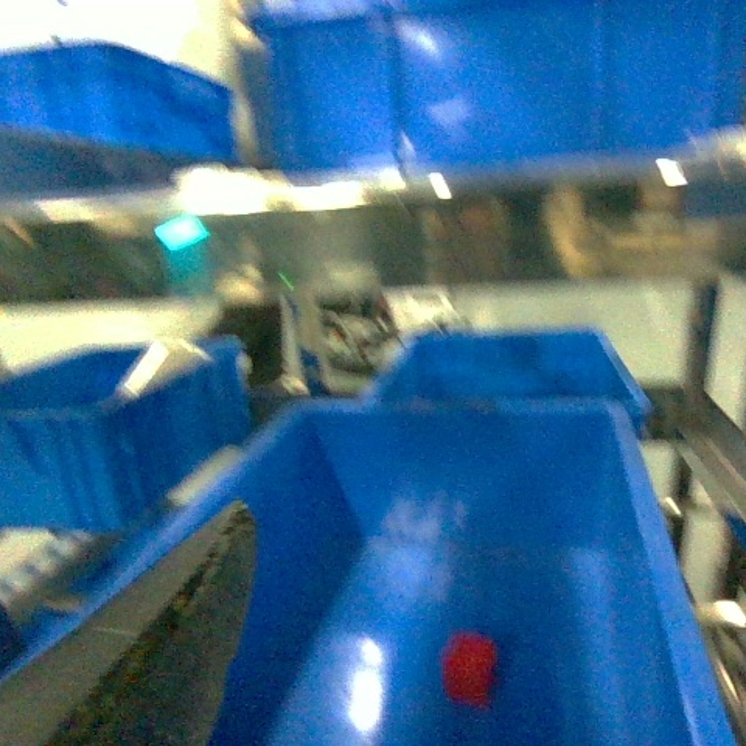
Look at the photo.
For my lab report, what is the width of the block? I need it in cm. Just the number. 4.1
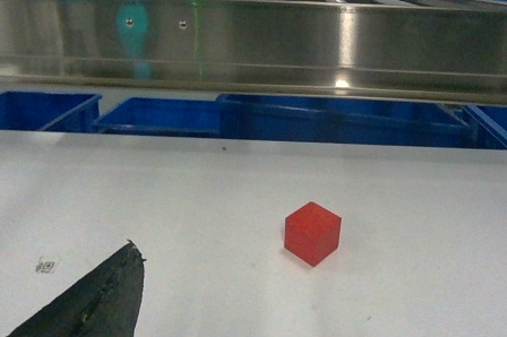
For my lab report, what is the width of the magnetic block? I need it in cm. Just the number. 5.2
